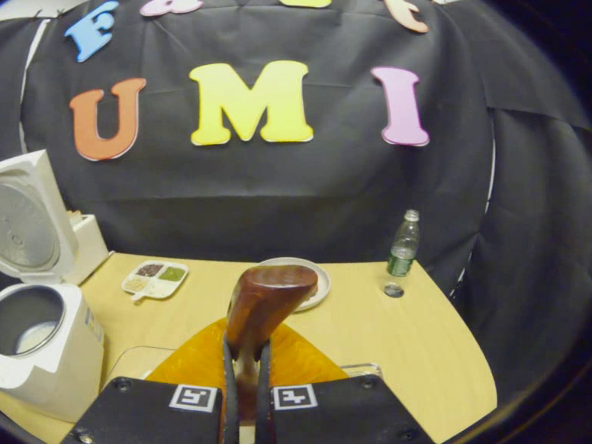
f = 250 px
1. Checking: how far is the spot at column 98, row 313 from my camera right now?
38.2 cm
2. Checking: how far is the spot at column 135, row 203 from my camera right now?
65.4 cm
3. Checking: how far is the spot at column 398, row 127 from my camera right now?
68.3 cm
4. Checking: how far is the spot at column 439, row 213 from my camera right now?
79.5 cm
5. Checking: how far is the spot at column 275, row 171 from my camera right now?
69.7 cm
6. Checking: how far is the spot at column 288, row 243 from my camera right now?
76.6 cm
